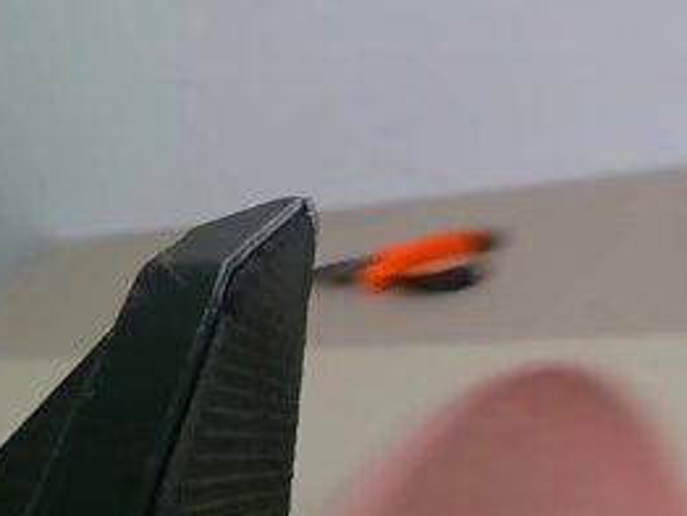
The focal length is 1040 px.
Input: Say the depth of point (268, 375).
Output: 8.4cm
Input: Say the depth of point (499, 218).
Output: 73.8cm
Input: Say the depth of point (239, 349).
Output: 7.6cm
